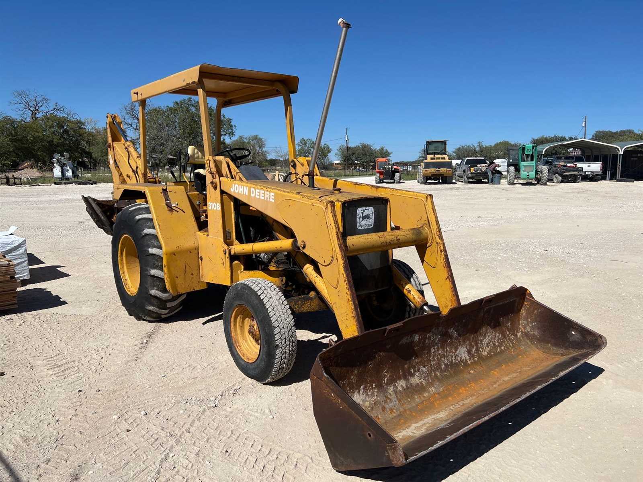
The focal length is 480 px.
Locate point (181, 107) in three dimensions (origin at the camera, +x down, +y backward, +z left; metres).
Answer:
(-7.87, -28.47, 8.27)

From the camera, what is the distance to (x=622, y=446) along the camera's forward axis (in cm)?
307

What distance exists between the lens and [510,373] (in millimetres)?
3650

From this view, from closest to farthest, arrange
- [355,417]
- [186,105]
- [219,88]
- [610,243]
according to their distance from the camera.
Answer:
1. [355,417]
2. [219,88]
3. [610,243]
4. [186,105]

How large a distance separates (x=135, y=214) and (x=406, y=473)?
3.78 metres

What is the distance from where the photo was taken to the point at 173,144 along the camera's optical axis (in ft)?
96.2

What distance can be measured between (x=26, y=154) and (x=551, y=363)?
2070 inches

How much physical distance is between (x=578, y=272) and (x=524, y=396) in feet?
16.0

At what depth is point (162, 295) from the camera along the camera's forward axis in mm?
4984

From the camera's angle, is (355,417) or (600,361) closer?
(355,417)

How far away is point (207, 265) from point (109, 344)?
125 cm

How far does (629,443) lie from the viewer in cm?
310

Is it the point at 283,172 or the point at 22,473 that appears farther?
the point at 283,172

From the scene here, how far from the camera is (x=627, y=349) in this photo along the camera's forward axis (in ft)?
14.8

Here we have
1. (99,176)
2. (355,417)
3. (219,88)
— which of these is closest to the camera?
(355,417)

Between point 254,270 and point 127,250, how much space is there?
1947mm

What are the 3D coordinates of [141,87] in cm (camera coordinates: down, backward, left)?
(-171, -539, 201)

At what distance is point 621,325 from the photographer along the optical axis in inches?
200

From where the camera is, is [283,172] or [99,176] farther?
[99,176]

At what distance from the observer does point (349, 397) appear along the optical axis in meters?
2.67

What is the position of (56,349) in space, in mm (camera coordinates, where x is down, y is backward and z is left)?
(1038, -4617, 2530)

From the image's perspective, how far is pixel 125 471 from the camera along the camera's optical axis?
2.85 meters

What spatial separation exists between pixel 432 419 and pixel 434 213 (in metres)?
1.66
